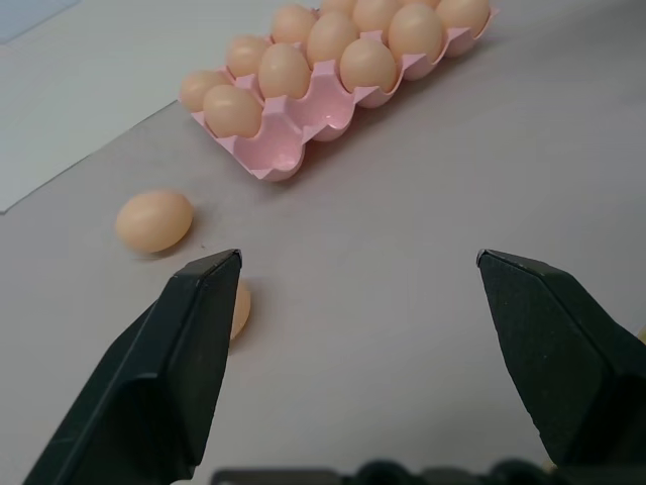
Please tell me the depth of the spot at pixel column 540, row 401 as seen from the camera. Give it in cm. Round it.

roughly 8 cm

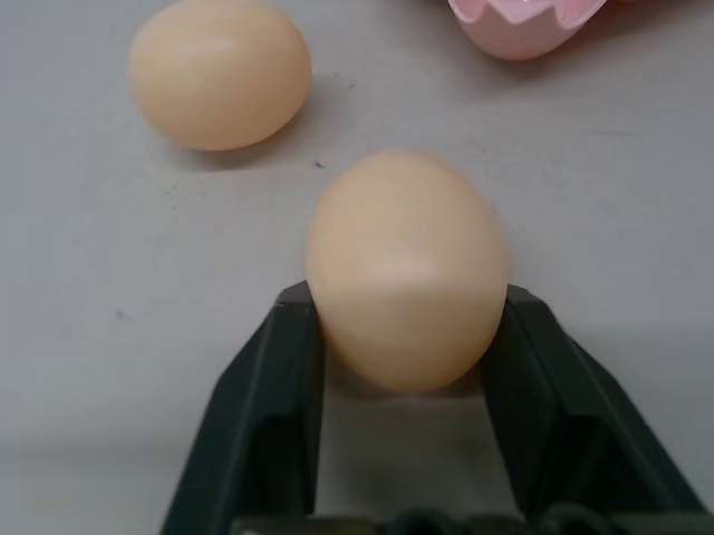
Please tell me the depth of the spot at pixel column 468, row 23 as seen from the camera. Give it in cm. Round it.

roughly 12 cm

